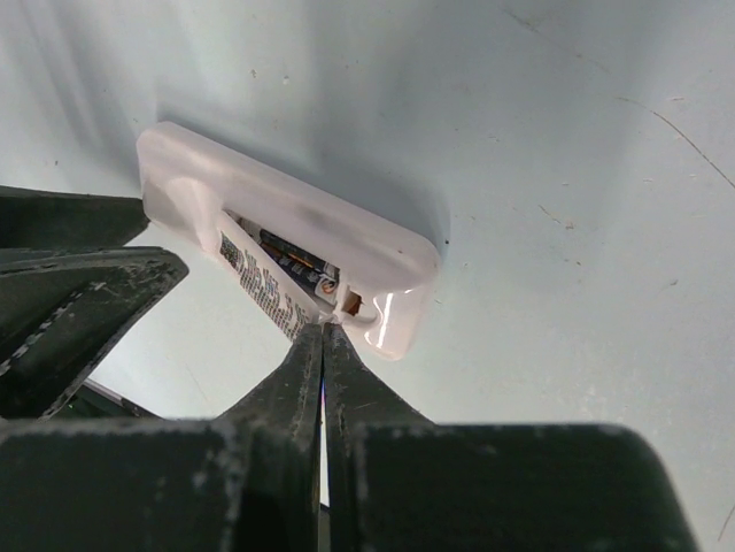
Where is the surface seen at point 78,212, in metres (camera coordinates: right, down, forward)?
(-0.125, -0.028, 0.203)

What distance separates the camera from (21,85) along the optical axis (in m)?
0.248

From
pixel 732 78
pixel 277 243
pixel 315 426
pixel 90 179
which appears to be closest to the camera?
pixel 315 426

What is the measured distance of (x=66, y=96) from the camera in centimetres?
23.1

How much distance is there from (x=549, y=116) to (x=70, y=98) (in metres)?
0.222

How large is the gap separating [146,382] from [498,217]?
291 millimetres

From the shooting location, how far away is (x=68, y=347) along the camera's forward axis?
173 mm

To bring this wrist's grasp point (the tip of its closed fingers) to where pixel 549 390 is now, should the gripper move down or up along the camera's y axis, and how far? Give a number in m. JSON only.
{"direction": "down", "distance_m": 0.019}

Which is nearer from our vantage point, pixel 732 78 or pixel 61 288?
pixel 732 78

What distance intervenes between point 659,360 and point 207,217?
0.492ft

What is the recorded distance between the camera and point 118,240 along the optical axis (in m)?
0.216

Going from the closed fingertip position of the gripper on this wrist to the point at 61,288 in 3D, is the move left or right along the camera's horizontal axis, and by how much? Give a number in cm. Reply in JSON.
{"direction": "left", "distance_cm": 9.4}

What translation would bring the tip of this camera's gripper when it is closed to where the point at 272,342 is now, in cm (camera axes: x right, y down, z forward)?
(-3.3, 1.4, 8.7)

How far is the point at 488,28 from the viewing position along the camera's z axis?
0.124 metres

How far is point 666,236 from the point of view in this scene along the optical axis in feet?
0.415

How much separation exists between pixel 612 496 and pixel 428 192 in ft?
0.419

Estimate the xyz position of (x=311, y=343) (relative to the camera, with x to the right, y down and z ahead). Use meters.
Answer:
(-0.014, 0.017, 0.124)

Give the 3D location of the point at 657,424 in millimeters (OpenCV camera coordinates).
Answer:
(85, 44, 151)

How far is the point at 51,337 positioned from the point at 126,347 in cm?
17.3

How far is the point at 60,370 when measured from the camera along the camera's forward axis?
173 mm

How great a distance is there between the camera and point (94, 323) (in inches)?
6.94

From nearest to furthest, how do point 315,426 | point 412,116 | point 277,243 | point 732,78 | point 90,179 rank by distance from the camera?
point 315,426, point 732,78, point 412,116, point 277,243, point 90,179

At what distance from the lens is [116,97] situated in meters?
0.212

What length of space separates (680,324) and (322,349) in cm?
9.3

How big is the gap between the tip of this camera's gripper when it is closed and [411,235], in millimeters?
41

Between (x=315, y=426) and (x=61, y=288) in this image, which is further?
(x=61, y=288)

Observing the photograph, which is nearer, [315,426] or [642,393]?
[315,426]
